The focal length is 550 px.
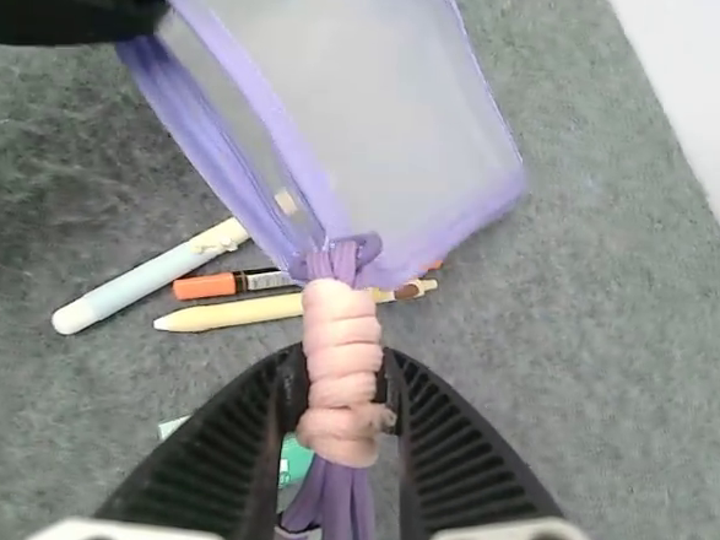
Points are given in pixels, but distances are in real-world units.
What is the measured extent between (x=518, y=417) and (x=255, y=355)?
0.16 metres

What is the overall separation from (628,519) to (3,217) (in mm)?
379

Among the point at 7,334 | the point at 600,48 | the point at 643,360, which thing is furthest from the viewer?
the point at 600,48

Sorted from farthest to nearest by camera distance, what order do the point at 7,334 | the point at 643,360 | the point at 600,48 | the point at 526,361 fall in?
the point at 600,48, the point at 643,360, the point at 526,361, the point at 7,334

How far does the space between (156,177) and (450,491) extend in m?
0.23

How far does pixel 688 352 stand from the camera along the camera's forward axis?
39.1cm

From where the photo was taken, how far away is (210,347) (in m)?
0.26

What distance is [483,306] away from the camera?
1.081ft

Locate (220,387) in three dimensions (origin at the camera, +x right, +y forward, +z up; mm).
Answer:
(-65, 261, -55)

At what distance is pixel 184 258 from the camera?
0.25 metres

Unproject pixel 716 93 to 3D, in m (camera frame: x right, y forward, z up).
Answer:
(0.259, 0.392, 0.128)

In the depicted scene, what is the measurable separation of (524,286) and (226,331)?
7.31 inches

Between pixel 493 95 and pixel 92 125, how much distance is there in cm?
24.4

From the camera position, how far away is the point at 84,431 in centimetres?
23.6

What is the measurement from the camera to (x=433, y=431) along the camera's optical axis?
0.10m

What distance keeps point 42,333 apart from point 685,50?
0.44m

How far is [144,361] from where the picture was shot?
0.821 ft

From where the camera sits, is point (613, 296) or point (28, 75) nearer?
point (28, 75)

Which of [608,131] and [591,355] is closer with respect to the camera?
[591,355]

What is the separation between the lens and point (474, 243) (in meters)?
0.34

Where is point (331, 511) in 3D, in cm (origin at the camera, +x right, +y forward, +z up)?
(-0.6, 12.0, -5.2)

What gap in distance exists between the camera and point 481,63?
369mm

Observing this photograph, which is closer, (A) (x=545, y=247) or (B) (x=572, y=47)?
(A) (x=545, y=247)
